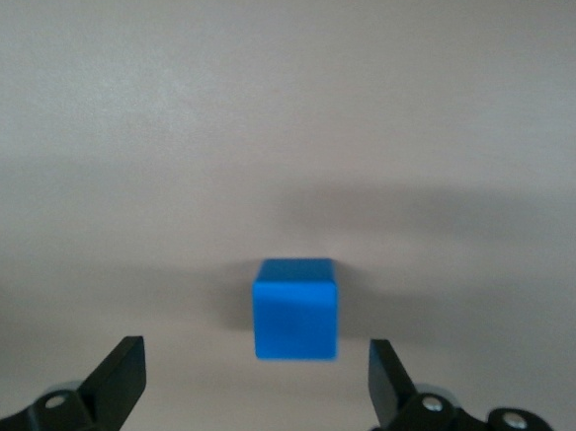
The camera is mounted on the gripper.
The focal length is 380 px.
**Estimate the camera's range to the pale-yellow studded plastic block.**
I'd need a view that shows the pale-yellow studded plastic block, and this one doesn't.

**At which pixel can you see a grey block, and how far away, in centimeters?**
This photo doesn't show any grey block.

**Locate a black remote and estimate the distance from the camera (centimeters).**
I can't see the black remote here.

